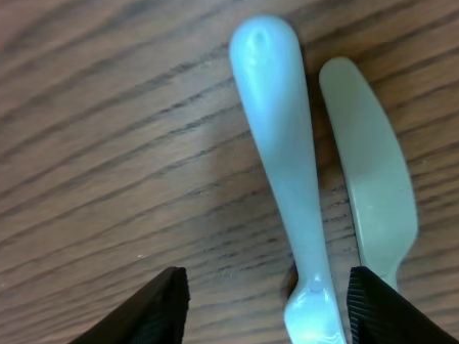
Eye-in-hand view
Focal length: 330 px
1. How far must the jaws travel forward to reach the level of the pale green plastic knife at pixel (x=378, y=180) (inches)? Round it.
Around 1 inch.
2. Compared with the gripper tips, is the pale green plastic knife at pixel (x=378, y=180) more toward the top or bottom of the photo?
The pale green plastic knife at pixel (x=378, y=180) is closer to the top edge than the gripper tips.
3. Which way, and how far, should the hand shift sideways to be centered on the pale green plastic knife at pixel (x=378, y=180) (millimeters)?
40 millimeters right.
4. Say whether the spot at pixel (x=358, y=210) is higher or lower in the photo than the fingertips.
In the photo, the spot at pixel (x=358, y=210) appears higher than the fingertips.
